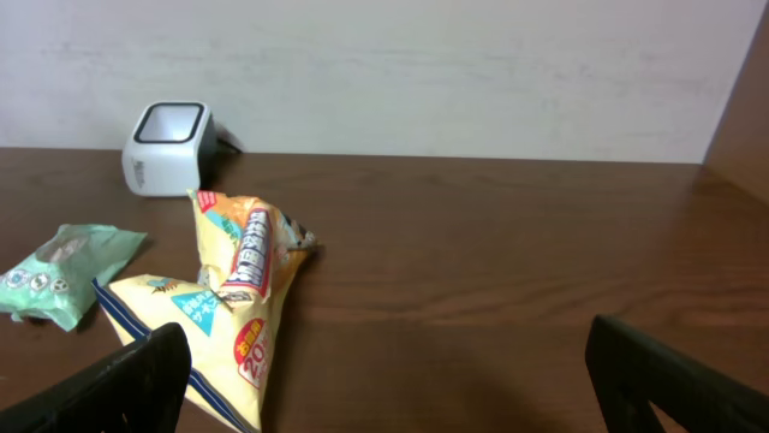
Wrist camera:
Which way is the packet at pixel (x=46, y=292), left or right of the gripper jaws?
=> That's left.
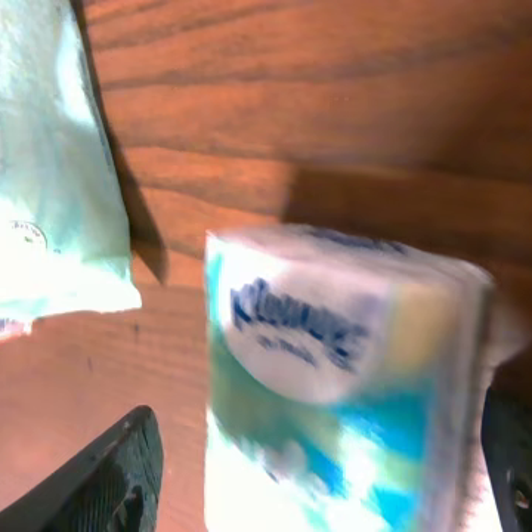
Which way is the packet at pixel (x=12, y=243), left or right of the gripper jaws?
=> That's left.
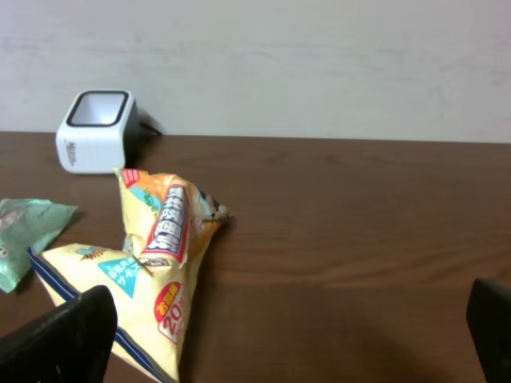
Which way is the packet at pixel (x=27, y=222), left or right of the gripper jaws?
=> That's left.
